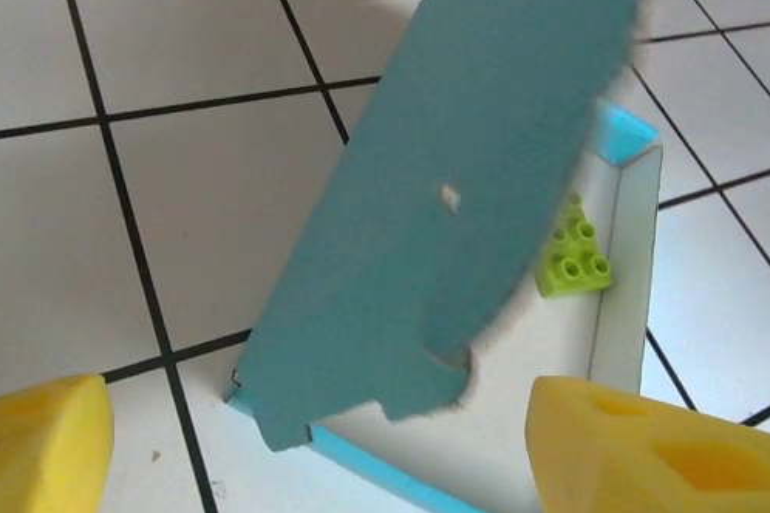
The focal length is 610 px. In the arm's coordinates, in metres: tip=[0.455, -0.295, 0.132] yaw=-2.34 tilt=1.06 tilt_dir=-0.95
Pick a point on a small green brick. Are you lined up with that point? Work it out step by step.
Small green brick: at (575, 264)
Where the gripper would land if lowered straight down: (203, 489)
Error right in the picture ≈ 0.149 m
Error up in the picture ≈ 0.090 m
Picture right, in the arm's axes = (cos(yaw), sin(yaw)) = (cos(-2.34), sin(-2.34)) = (-0.696, -0.718)
Picture up, in the arm's axes = (-sin(yaw), cos(yaw)) = (0.718, -0.696)
Move = error right × picture right + error up × picture up = 0.149 × (-0.696, -0.718) + 0.090 × (0.718, -0.696) = (-0.039, -0.170) m
Target = tip + move = (0.455, -0.295) + (-0.039, -0.170) = (0.416, -0.465) m
Length of the move = √((-0.039)² + (-0.170)²) = 0.174 m
Lined up (within 0.02 m)? 0.174 ≥ 0.02, so no
